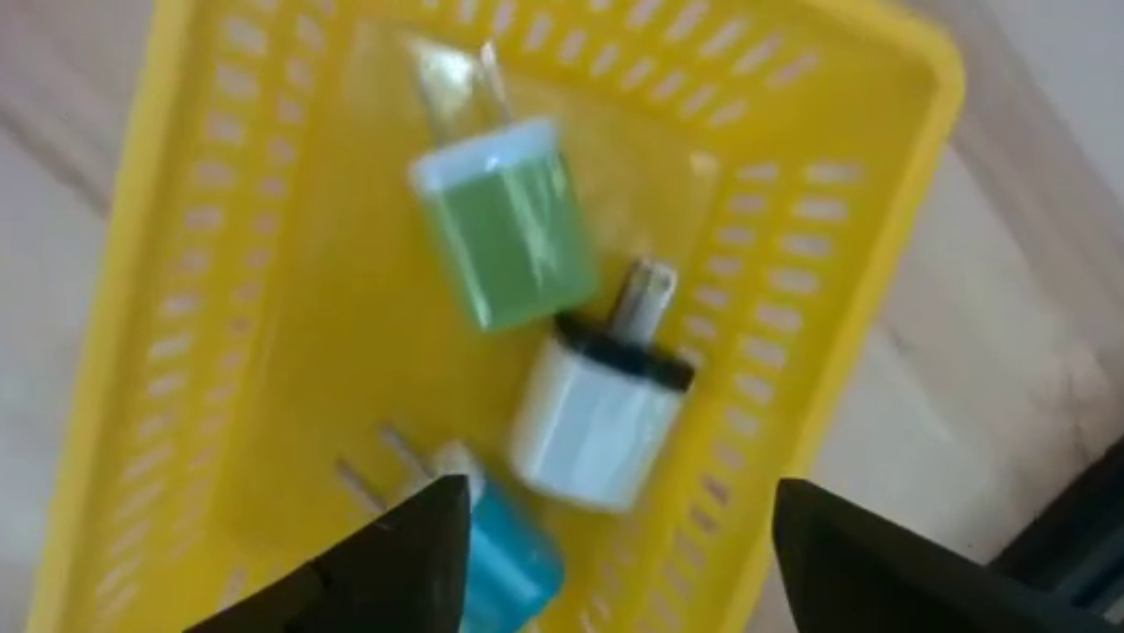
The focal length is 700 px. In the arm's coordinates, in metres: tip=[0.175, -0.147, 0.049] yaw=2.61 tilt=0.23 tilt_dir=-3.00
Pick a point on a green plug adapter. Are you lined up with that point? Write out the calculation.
Green plug adapter: pixel (498, 221)
Spot straight below the gripper: (583, 446)
Offset right in the picture ≈ -0.016 m
Offset up in the picture ≈ 0.044 m
Picture right, in the arm's axes = (cos(yaw), sin(yaw)) = (cos(2.61), sin(2.61)) = (-0.862, 0.507)
Picture up, in the arm's axes = (-sin(yaw), cos(yaw)) = (-0.507, -0.862)
Move = offset right * picture right + offset up * picture up = -0.016 * (-0.862, 0.507) + 0.044 * (-0.507, -0.862) = (-0.009, -0.046) m
Goal = tip + move = (0.175, -0.147) + (-0.009, -0.046) = (0.166, -0.193) m
Distance to move = sqrt((-0.009)^2 + (-0.046)^2) = 0.047 m
Lined up (within 0.02 m)? 0.047 >= 0.02, so no
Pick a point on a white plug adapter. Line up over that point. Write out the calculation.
White plug adapter: pixel (595, 418)
Spot straight below the gripper: (583, 446)
Offset right in the picture ≈ 0.002 m
Offset up in the picture ≈ 0.006 m
Picture right, in the arm's axes = (cos(yaw), sin(yaw)) = (cos(2.61), sin(2.61)) = (-0.862, 0.507)
Picture up, in the arm's axes = (-sin(yaw), cos(yaw)) = (-0.507, -0.862)
Move = offset right * picture right + offset up * picture up = 0.002 * (-0.862, 0.507) + 0.006 * (-0.507, -0.862) = (-0.005, -0.004) m
Goal = tip + move = (0.175, -0.147) + (-0.005, -0.004) = (0.170, -0.151) m
Distance to move = sqrt((-0.005)^2 + (-0.004)^2) = 0.006 m
Lined up before the move (within 0.02 m)? 0.006 < 0.02, so yes
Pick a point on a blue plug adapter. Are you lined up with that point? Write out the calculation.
Blue plug adapter: pixel (498, 572)
Spot straight below the gripper: (583, 446)
Offset right in the picture ≈ -0.017 m
Offset up in the picture ≈ -0.027 m
Picture right, in the arm's axes = (cos(yaw), sin(yaw)) = (cos(2.61), sin(2.61)) = (-0.862, 0.507)
Picture up, in the arm's axes = (-sin(yaw), cos(yaw)) = (-0.507, -0.862)
Move = offset right * picture right + offset up * picture up = -0.017 * (-0.862, 0.507) + (-0.027) * (-0.507, -0.862) = (0.028, 0.015) m
Goal = tip + move = (0.175, -0.147) + (0.028, 0.015) = (0.203, -0.132) m
Distance to move = sqrt(0.028^2 + 0.015^2) = 0.032 m
Lined up (within 0.02 m)? 0.032 >= 0.02, so no
